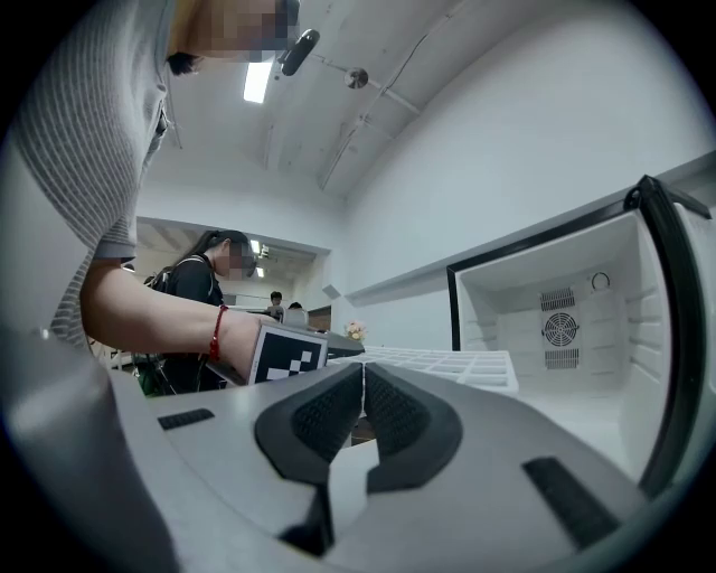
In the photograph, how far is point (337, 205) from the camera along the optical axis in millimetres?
2595

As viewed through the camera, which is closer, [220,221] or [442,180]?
[442,180]

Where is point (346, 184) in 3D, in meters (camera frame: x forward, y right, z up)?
(2.430, -0.222, 1.549)

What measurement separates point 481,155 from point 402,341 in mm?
1495

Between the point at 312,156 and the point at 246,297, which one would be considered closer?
the point at 312,156

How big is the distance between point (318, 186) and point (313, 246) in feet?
3.604

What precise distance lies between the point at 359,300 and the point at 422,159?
1663 mm

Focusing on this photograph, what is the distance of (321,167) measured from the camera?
2.321m

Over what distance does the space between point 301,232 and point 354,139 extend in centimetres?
138.0

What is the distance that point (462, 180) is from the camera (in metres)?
0.888

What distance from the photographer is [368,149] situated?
1841 millimetres

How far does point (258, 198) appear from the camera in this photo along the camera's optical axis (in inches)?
78.04

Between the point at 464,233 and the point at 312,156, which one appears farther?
the point at 312,156

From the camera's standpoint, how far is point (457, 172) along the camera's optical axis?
3.033 ft

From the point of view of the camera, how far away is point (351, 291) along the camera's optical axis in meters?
2.050

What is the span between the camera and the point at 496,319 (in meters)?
0.406

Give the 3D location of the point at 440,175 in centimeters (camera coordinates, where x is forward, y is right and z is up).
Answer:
(105.1, 58.4, 78.9)
